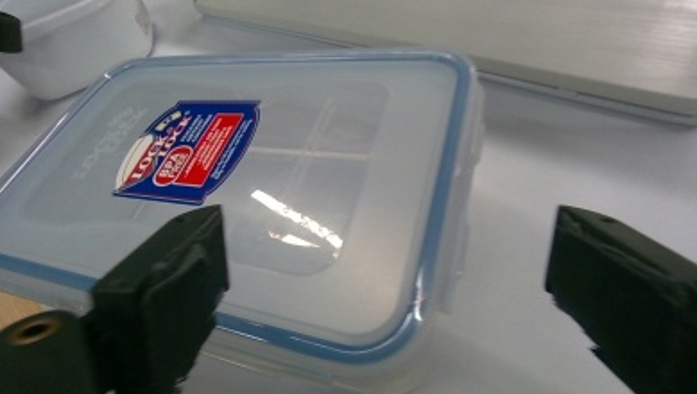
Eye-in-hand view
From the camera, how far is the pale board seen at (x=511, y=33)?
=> about 0.230 meters
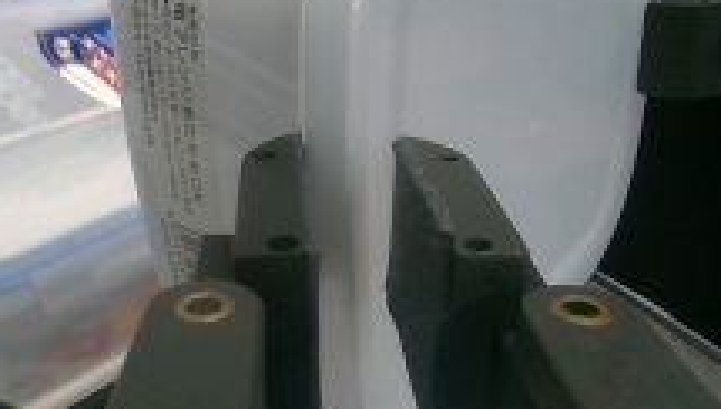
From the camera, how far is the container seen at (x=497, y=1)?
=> about 0.164 meters
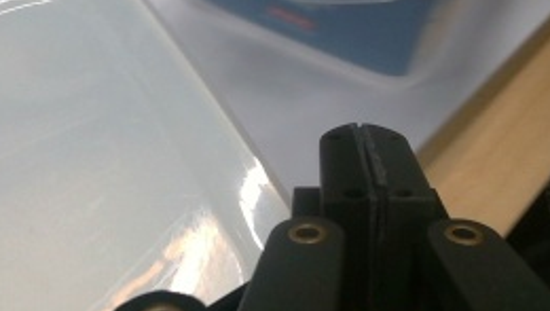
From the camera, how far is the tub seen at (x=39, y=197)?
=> about 0.167 meters
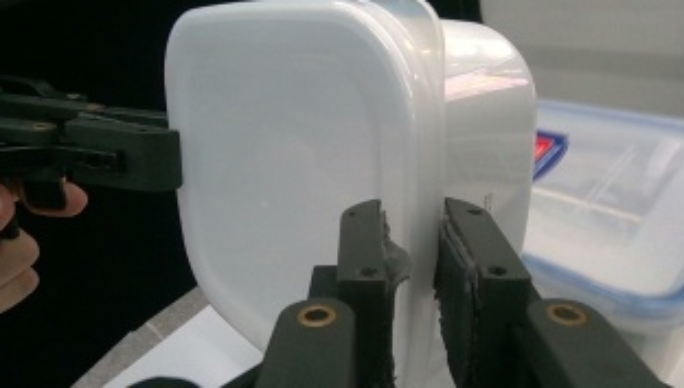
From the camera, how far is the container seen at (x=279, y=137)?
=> about 0.155 meters
